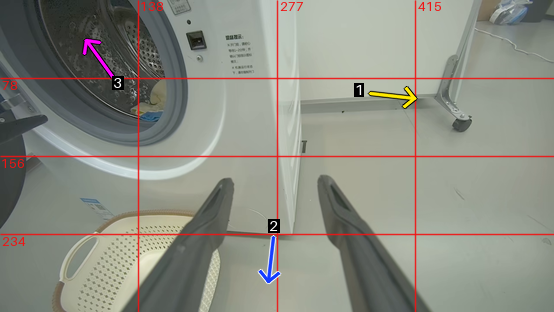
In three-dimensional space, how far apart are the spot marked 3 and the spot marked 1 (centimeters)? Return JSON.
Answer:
{"estimate_cm": 117.1}
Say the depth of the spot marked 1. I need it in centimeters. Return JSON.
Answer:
{"estimate_cm": 94.2}
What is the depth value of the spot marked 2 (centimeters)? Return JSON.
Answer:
{"estimate_cm": 47.8}
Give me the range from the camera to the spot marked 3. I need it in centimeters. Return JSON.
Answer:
{"estimate_cm": 51.8}
